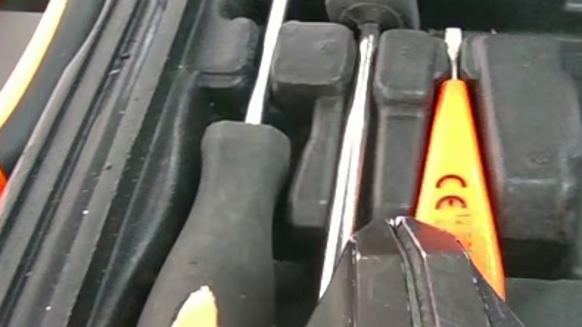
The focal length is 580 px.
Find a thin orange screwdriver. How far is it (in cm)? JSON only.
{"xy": [448, 171], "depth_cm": 11.2}
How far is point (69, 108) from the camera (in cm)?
11.3
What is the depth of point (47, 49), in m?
0.123
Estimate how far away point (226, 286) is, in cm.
9.7
